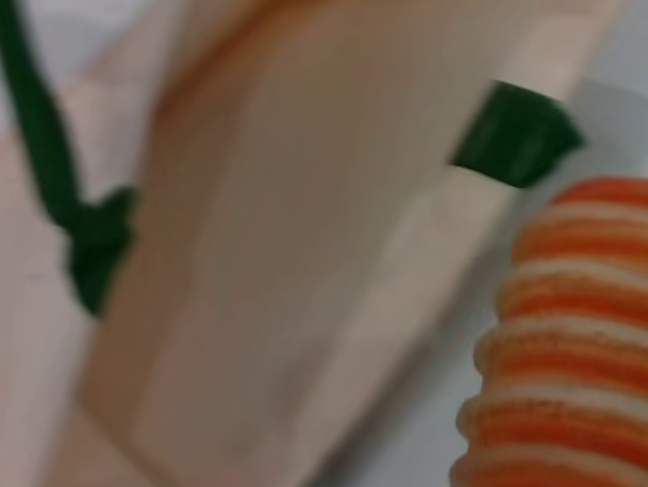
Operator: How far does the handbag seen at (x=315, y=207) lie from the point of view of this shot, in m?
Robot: 0.356
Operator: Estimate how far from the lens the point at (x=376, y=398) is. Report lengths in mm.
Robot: 325
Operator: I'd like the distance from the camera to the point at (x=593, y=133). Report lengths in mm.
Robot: 385
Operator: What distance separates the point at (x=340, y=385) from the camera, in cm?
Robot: 31.9
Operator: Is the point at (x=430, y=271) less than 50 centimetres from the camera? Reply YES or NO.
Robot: YES
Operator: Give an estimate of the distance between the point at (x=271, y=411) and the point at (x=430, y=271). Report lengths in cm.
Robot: 7.8
